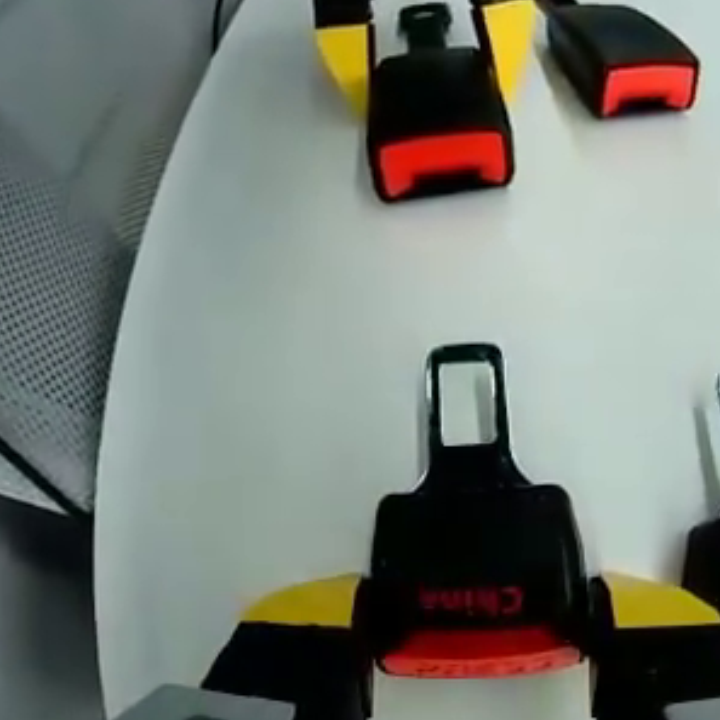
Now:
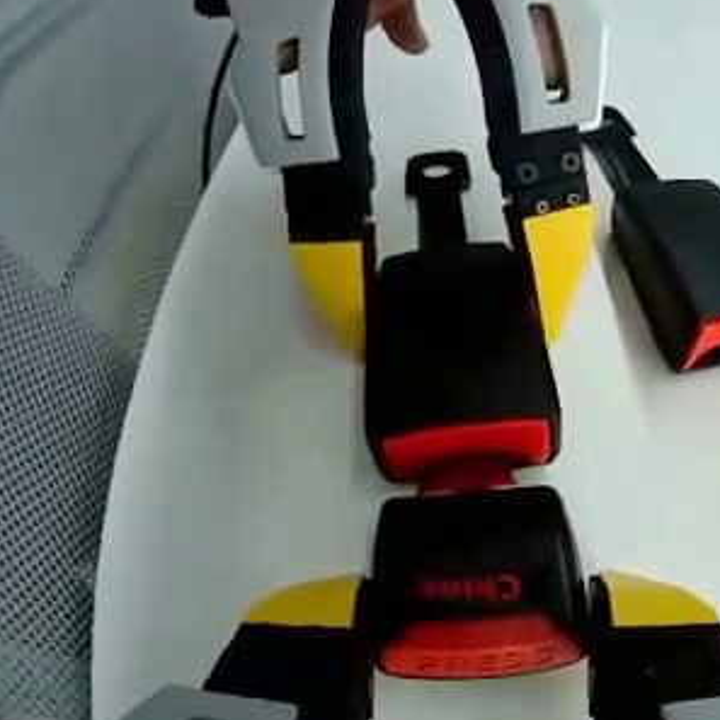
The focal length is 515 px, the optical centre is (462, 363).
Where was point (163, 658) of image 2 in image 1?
[185, 351]
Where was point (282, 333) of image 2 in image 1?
[294, 119]
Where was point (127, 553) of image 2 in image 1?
[160, 282]
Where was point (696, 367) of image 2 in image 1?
[614, 115]
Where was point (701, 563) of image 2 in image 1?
[630, 237]
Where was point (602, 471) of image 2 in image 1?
[544, 177]
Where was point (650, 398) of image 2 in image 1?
[581, 137]
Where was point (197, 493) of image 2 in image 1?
[225, 225]
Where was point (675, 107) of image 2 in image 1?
out of view
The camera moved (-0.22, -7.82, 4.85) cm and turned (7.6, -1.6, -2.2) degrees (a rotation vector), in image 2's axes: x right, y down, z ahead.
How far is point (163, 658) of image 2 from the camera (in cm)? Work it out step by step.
In image 1: (185, 351)
Lens distortion: too large to triangulate
Estimated depth ≈ 12.1 cm
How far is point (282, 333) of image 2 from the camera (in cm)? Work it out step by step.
In image 1: (294, 119)
Lens distortion: too large to triangulate
Estimated depth ≈ 18.5 cm
